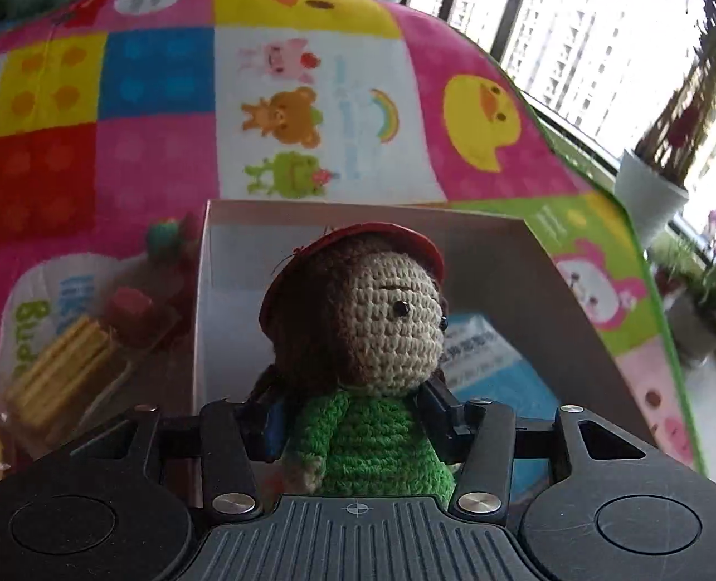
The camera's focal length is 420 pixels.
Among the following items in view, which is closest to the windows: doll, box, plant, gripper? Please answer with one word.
Plant
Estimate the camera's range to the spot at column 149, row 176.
From the look of it, the spot at column 149, row 176 is 280 mm from the camera.
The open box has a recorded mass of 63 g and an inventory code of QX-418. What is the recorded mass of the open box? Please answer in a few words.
63 g
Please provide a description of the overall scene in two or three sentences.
A black gripper is positioned around a crocheted doll with brown hair, a red hat and a green garment, with an open, pale box behind it. The box rests on a colorful mat printed with cartoon animals. Windows and potted plants are visible at the right, with tall buildings outside.
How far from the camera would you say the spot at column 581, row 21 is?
The distance from the camera to the spot at column 581, row 21 is 1691 mm.
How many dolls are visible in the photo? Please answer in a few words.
One doll
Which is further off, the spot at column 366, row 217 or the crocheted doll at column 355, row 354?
Seen from the camera, of the spot at column 366, row 217 and the crocheted doll at column 355, row 354 the further one is the spot at column 366, row 217.
